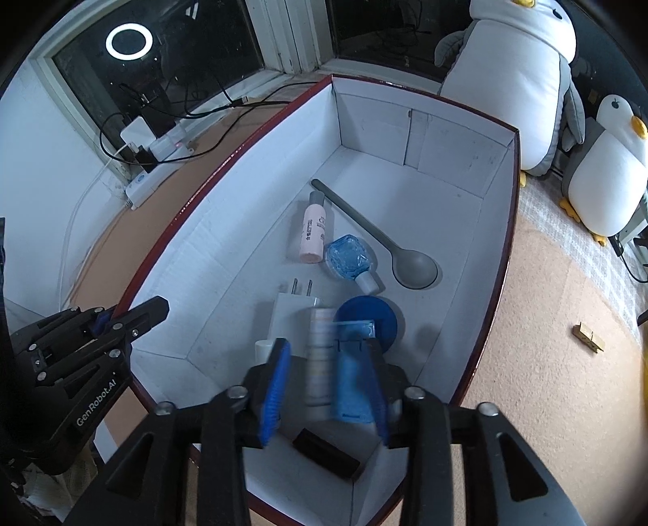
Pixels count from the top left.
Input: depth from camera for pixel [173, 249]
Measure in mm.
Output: Somewhere near 147 millimetres.
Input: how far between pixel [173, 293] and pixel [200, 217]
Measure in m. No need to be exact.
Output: 0.06 metres or so.
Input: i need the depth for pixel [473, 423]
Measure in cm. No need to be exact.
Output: Estimated at 6 centimetres.
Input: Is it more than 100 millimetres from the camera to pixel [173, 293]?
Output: Yes
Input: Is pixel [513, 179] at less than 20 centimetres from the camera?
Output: Yes
